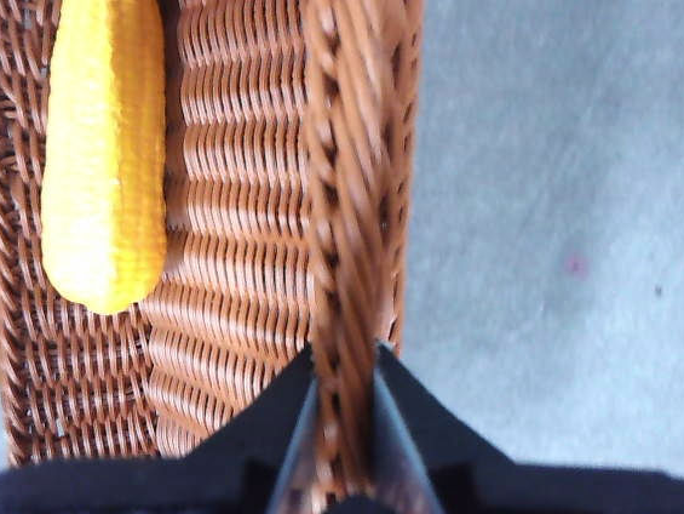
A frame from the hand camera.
The photo places the surface at (522,130) at a depth of 10.2 inches.
Of the surface at (185,240) and the surface at (585,86), the camera is farther from the surface at (585,86).
From the lens, the surface at (627,118) is about 9.7 inches away.
